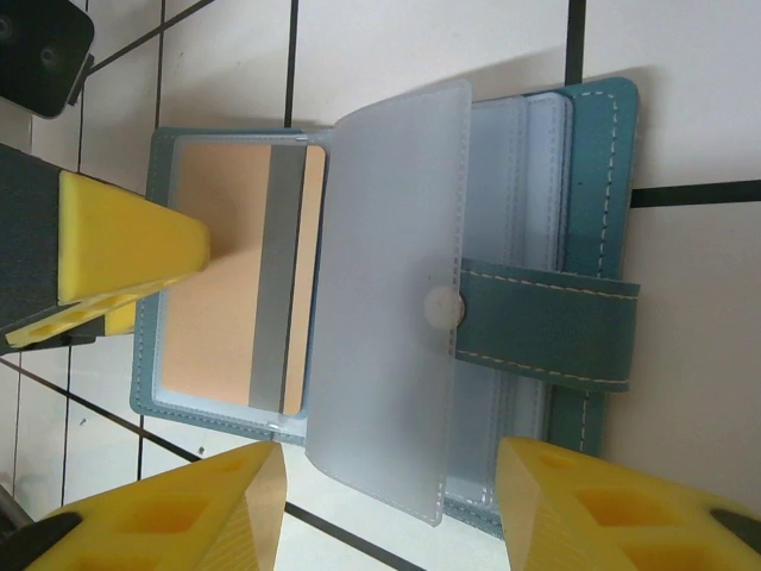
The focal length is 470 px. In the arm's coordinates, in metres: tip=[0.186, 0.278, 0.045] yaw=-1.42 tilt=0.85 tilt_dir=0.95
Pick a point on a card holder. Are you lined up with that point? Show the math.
Card holder: at (402, 433)
Going straight down, the gripper lands at: (425, 451)
Error right in the image ≈ -0.006 m
Error up in the image ≈ 0.003 m
Image right, in the arm's axes = (cos(yaw), sin(yaw)) = (cos(-1.42), sin(-1.42)) = (0.150, -0.989)
Image up, in the arm's axes = (-sin(yaw), cos(yaw)) = (0.989, 0.150)
Move = error right × image right + error up × image up = -0.006 × (0.150, -0.989) + 0.003 × (0.989, 0.150) = (0.002, 0.006) m
Goal = tip + move = (0.186, 0.278) + (0.002, 0.006) = (0.188, 0.284) m
Distance to move = √(0.002² + 0.006²) = 0.006 m
Lined up (within 0.02 m)? 0.006 < 0.02, so yes
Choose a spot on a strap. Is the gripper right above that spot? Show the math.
Strap: at (555, 327)
Going straight down, the gripper lands at: (425, 451)
Error right in the image ≈ 0.027 m
Error up in the image ≈ 0.026 m
Image right, in the arm's axes = (cos(yaw), sin(yaw)) = (cos(-1.42), sin(-1.42)) = (0.150, -0.989)
Image up, in the arm's axes = (-sin(yaw), cos(yaw)) = (0.989, 0.150)
Move = error right × image right + error up × image up = 0.027 × (0.150, -0.989) + 0.026 × (0.989, 0.150) = (0.030, -0.023) m
Goal = tip + move = (0.186, 0.278) + (0.030, -0.023) = (0.216, 0.255) m
Distance to move = √(0.030² + (-0.023)²) = 0.038 m
Lined up (within 0.02 m)? 0.038 ≥ 0.02, so no
